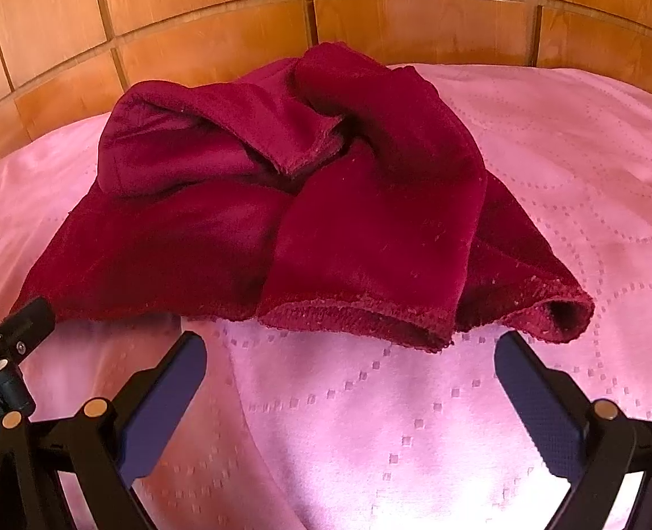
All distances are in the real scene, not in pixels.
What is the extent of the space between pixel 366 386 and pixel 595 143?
1.240 ft

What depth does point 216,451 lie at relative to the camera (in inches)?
5.95

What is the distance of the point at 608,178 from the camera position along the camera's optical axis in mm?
262

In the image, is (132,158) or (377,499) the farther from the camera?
(132,158)

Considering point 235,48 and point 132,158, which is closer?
point 132,158

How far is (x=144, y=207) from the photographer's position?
26.2 cm

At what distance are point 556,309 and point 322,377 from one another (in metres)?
0.13

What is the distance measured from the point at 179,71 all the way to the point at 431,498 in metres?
0.70

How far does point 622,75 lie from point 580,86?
0.21 meters

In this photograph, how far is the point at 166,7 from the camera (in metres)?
0.45

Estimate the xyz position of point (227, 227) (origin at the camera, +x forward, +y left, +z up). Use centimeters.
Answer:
(22.6, 6.5, 2.4)

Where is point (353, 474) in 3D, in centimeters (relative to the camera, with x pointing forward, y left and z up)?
(14.6, -1.1, -10.0)

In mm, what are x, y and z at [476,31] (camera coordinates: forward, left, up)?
(466, -254, 397)

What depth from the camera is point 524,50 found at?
0.47 m

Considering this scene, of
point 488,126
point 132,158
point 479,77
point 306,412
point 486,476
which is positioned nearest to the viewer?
point 486,476

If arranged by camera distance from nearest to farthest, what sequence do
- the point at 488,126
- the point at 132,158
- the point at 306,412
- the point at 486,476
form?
1. the point at 486,476
2. the point at 306,412
3. the point at 132,158
4. the point at 488,126

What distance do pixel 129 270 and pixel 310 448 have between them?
164 mm

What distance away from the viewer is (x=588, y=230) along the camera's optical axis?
0.22 meters

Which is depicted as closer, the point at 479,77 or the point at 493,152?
the point at 493,152

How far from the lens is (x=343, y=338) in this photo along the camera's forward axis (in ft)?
0.64

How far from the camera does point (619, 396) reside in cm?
14.1

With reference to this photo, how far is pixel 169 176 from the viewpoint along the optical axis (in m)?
0.26

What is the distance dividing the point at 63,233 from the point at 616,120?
0.69 metres
